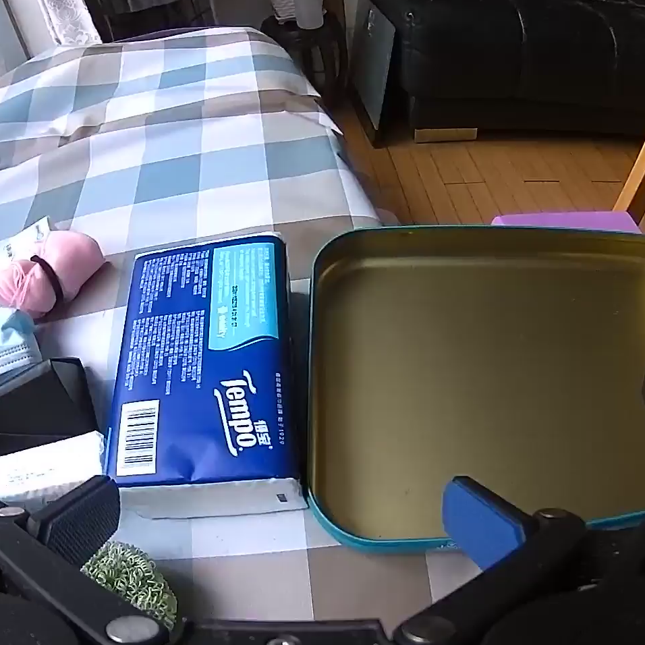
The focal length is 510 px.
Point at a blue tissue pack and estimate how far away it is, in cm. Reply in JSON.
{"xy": [204, 369], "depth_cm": 24.5}
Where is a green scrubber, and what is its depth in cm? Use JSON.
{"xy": [133, 581], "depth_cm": 21.1}
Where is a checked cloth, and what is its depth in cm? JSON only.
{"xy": [157, 126], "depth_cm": 47.0}
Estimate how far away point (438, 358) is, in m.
0.29
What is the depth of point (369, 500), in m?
0.25
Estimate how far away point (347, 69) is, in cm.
109.2
